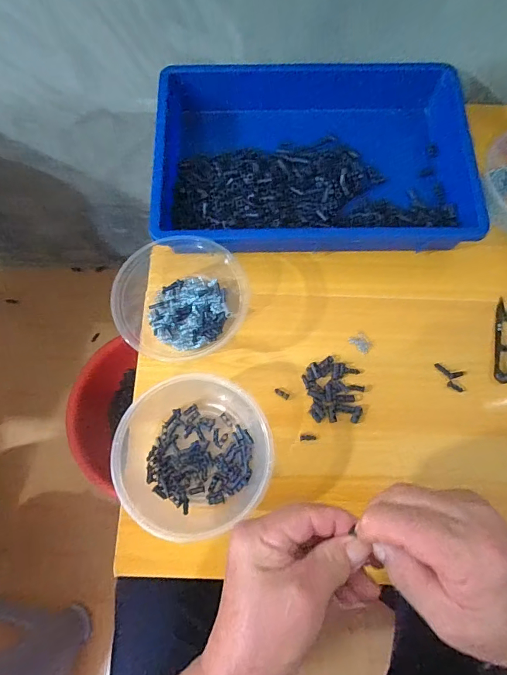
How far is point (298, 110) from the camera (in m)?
0.46
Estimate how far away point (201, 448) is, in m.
0.36
